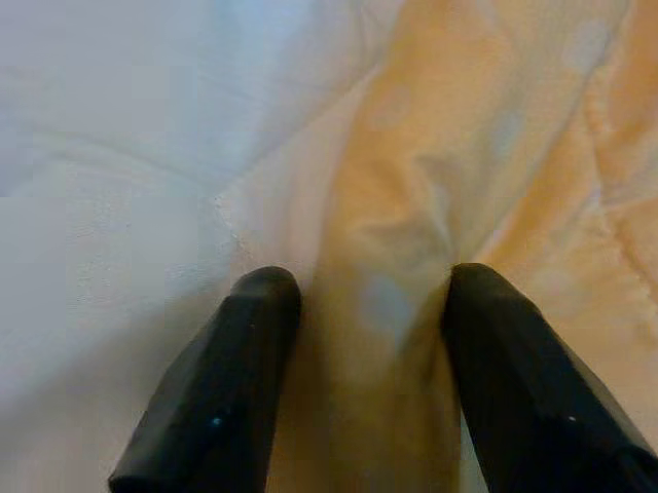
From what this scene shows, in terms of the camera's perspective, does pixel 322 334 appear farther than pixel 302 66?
No

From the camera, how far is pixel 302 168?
0.105 meters

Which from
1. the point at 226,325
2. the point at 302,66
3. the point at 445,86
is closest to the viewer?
the point at 226,325

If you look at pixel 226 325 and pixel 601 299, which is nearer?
pixel 226 325

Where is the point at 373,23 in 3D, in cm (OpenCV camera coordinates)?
(1.0, -5.9, 11.0)

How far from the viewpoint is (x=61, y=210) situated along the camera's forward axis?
9.2 cm

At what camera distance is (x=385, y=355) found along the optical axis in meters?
0.080

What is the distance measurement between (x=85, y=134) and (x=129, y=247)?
0.030 metres

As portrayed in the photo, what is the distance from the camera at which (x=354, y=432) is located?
0.258 feet

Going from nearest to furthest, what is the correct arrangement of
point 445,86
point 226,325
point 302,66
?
point 226,325
point 445,86
point 302,66

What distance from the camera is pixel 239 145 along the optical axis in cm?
10.6

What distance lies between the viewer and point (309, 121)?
0.359 feet

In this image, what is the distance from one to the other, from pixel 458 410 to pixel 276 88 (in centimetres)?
8.9

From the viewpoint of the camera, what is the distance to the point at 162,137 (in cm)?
10.3

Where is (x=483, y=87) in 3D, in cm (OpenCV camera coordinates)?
(3.3, -3.5, 9.2)

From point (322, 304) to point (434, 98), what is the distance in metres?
0.051

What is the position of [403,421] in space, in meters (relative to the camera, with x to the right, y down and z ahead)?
(0.013, 0.033, 0.080)

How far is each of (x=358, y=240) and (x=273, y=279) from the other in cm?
1.9

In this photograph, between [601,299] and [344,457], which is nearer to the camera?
[344,457]

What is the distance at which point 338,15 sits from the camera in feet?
0.379

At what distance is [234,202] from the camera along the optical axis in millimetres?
107

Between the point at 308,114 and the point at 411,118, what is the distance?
0.030 meters

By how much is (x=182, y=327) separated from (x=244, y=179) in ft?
0.131
